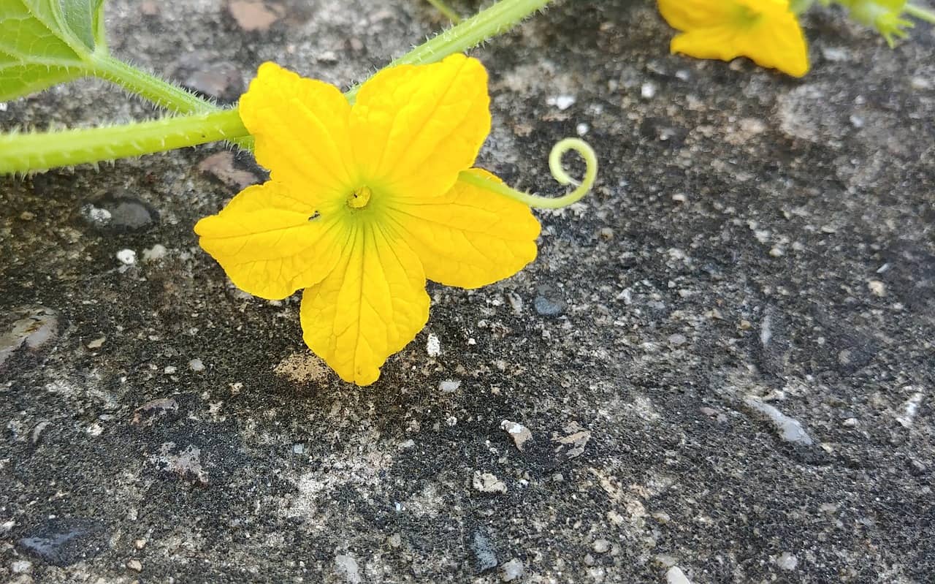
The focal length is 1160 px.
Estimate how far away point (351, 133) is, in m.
0.124
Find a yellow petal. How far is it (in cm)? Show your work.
Location: (367, 306)
Edges: (337, 371), (397, 237)
Apparent size = sqrt((397 - 337)^2 + (371 - 237)^2) = 147 px
True size: about 1.7 cm
Depth = focal length * true size / apparent size = 1160 * 1.7 / 147 = 13.4 cm
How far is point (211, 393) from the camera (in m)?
0.138
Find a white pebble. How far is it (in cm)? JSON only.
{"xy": [781, 422], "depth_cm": 14.1}
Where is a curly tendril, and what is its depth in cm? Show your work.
Location: (555, 174)
Edges: (459, 180), (597, 167)
Apparent size = sqrt((597 - 459)^2 + (180 - 167)^2) = 139 px
True size: about 1.5 cm
Depth = focal length * true size / apparent size = 1160 * 1.5 / 139 = 12.5 cm
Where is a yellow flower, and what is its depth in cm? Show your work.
Location: (368, 207)
Edges: (279, 297), (486, 72)
Apparent size = sqrt((486 - 279)^2 + (297 - 72)^2) = 306 px
True size: about 3.4 cm
Depth = focal length * true size / apparent size = 1160 * 3.4 / 306 = 12.9 cm
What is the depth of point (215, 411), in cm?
13.6
